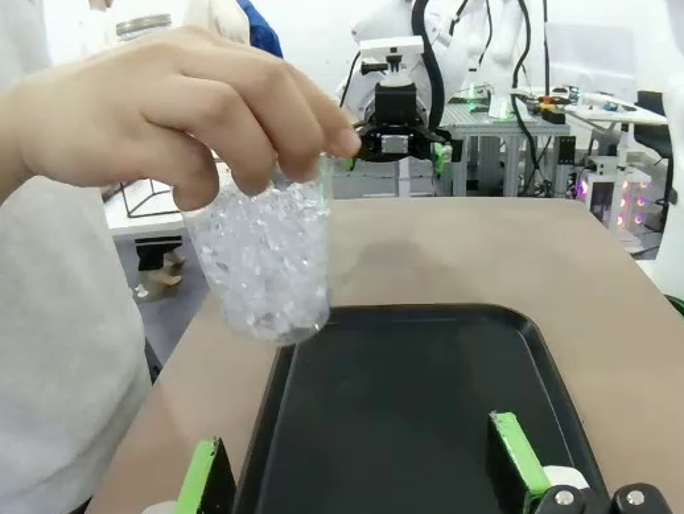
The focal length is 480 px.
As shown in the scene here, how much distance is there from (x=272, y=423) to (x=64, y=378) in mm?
201

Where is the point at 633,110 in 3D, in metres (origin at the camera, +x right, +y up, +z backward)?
(1.581, 0.846, -2.203)

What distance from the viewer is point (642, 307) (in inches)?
19.88

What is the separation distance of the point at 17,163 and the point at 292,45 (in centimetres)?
360.8

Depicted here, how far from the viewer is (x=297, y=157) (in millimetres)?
186

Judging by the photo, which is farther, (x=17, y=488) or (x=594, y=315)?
(x=594, y=315)

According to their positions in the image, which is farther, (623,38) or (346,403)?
(623,38)

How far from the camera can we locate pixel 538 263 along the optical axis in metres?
0.614

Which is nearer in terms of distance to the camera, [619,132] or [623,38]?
[623,38]

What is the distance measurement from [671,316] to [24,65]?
2.392 ft

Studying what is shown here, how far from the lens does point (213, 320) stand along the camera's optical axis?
539mm

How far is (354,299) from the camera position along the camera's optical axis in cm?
56.3

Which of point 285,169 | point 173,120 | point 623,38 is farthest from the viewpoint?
point 623,38

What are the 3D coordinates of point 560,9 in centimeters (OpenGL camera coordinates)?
(157.2, 186.5, -294.3)

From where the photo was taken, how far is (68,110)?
0.172 metres

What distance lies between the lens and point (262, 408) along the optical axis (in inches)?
15.20

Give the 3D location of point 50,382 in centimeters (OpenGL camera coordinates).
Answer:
(-26.4, -10.6, -36.3)

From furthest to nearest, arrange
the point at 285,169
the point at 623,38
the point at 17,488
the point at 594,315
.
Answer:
1. the point at 623,38
2. the point at 594,315
3. the point at 17,488
4. the point at 285,169

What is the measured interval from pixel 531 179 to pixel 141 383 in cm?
235.2

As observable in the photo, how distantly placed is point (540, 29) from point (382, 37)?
2.527 meters

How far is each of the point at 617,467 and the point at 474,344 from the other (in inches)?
7.64

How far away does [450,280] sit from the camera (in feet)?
1.925

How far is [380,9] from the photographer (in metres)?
0.613
